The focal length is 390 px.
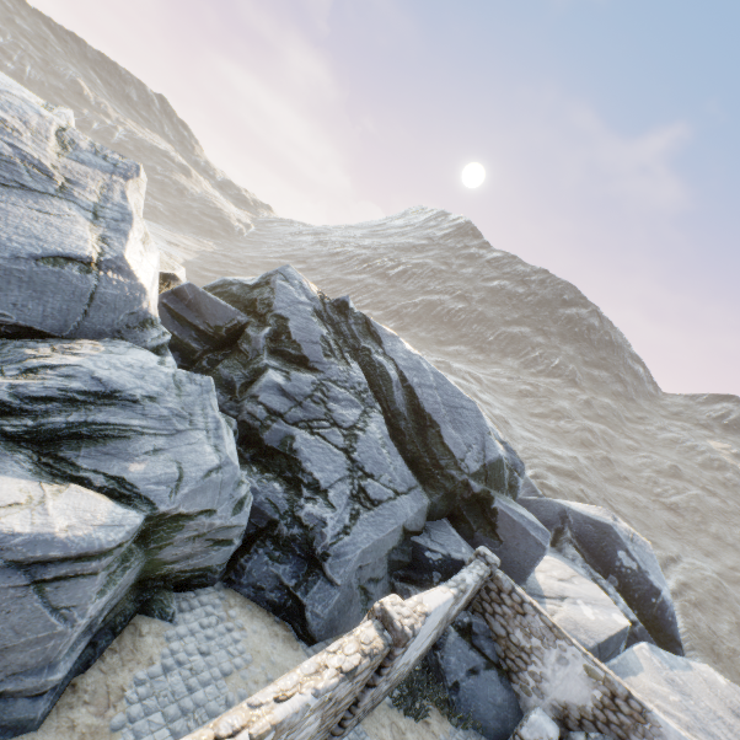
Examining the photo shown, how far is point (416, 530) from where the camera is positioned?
11.7 meters

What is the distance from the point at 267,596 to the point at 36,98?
55.3 feet

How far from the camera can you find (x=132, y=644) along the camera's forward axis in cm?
673

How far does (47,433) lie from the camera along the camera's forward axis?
22.1 feet

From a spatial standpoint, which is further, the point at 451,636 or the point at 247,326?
the point at 247,326

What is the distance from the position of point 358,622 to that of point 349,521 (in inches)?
115

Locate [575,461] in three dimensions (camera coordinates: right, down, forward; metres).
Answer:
(23.63, 10.57, 44.74)

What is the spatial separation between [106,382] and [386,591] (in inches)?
365

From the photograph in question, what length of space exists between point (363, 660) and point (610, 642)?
37.6 ft

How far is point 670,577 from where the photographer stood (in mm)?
33177

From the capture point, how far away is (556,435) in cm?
5295

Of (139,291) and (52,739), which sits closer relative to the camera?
(52,739)

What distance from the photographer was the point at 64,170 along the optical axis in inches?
449

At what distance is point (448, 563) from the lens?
12189mm

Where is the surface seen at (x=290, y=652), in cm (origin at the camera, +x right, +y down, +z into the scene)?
(-173, 616, 844)

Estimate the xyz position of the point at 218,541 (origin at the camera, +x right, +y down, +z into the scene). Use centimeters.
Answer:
(-317, 360, 817)

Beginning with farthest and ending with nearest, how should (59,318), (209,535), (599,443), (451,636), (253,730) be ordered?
(599,443), (451,636), (59,318), (209,535), (253,730)

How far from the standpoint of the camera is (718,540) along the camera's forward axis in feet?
145

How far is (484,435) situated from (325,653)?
11.9 meters

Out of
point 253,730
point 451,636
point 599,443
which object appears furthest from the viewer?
point 599,443

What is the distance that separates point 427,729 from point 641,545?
15069 millimetres

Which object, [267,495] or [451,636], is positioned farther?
[451,636]

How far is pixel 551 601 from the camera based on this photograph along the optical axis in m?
13.0
